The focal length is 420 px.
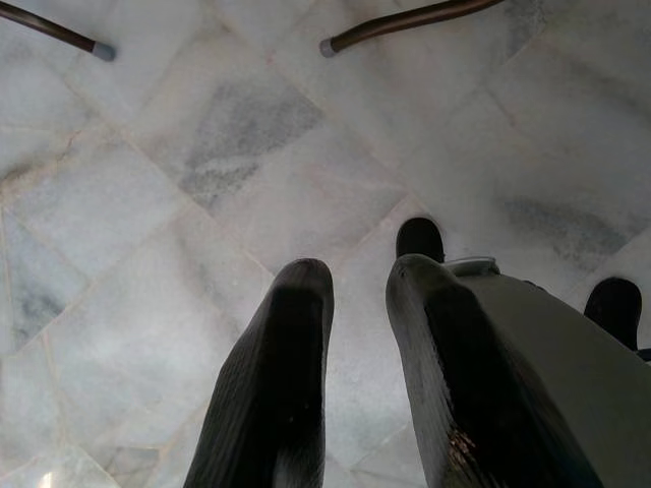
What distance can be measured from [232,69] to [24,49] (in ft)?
1.236

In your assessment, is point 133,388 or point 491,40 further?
point 133,388

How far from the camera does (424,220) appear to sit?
2.120 ft

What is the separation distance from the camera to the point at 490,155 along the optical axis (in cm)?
63.9

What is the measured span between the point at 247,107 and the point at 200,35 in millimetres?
147

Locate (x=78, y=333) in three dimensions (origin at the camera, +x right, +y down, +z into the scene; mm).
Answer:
(-436, 159, 724)

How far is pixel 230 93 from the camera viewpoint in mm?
681

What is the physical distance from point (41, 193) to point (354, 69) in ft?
1.902

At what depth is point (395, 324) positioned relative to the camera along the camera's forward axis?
0.314 ft

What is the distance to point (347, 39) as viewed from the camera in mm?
613

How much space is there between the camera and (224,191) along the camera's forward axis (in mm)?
686

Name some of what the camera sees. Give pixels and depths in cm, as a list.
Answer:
- pale marble floor (203, 183): 68.9 cm

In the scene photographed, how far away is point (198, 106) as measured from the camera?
27.08 inches

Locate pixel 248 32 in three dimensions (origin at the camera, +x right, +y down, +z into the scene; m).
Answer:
(-0.130, -0.346, 0.676)

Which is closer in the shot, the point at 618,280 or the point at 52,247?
the point at 618,280

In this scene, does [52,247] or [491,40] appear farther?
[52,247]

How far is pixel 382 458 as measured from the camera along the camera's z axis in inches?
26.10

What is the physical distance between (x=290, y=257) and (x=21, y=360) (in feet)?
1.719
